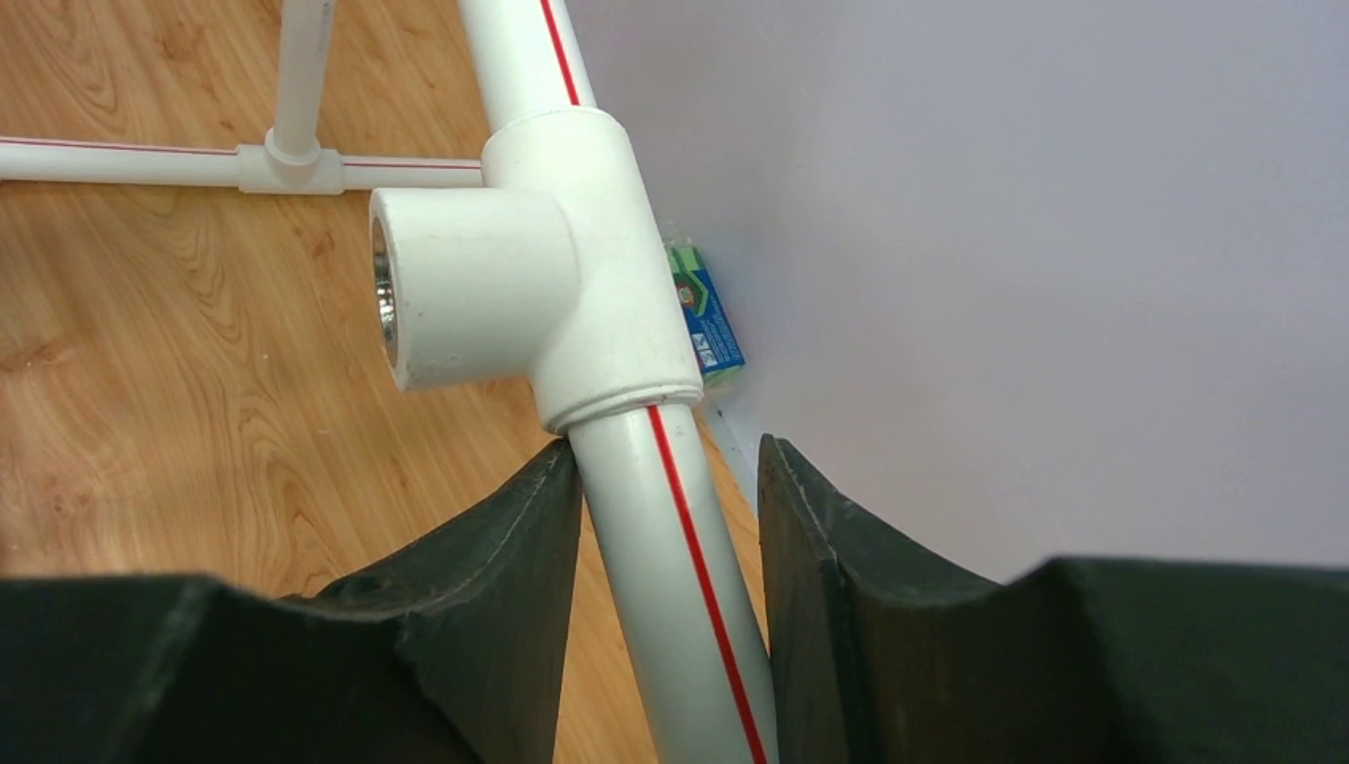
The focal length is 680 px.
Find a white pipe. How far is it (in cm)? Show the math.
Location: (686, 680)
Opposite edges: (618, 608), (740, 574)
Size in pixels = sqrt((740 - 618)^2 + (608 - 574)^2) = 127 px
Real size ≈ 2.3 cm
Distance = focal length * real size / size in pixels = 680 * 2.3 / 127 = 12.3 cm
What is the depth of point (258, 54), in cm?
53.9
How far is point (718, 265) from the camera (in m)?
0.60
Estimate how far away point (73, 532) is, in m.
0.38
